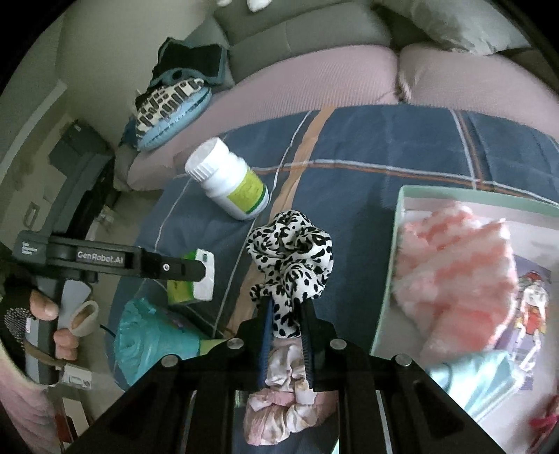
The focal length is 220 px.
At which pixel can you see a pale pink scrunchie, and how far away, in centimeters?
[283,405], 12.7 centimeters

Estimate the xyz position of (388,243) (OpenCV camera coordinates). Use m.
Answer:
(0.088, -0.002, 0.163)

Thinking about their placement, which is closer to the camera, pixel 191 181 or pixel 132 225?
pixel 191 181

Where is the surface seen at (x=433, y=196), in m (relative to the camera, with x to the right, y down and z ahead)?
(0.120, -0.040, 0.137)

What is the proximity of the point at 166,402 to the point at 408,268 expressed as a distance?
143mm

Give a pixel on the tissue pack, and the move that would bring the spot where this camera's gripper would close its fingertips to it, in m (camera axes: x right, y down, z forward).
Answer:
[181, 292], offset (-0.084, 0.002, 0.032)

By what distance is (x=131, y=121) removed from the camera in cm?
100.2

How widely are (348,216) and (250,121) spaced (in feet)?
1.261

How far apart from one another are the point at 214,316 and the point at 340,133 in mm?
274

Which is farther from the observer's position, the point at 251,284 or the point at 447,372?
the point at 251,284

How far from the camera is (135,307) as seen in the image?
16.6 centimetres

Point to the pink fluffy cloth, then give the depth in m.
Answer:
(450,272), 0.094 m

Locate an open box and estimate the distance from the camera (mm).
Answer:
(398, 224), 141 mm

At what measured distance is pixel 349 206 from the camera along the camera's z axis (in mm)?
197

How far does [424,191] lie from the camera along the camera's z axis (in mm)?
139

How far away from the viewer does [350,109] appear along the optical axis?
0.274m

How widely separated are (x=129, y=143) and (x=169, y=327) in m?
1.478

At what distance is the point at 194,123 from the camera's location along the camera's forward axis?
0.695 m

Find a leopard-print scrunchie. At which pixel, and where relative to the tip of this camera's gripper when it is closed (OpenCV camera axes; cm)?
(291,251), offset (0.5, -3.3, 1.6)

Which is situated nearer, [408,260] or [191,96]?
[408,260]

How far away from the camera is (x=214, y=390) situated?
0.166ft

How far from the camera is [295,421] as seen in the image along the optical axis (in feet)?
0.378

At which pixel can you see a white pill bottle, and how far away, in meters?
(226,178), 0.212 meters
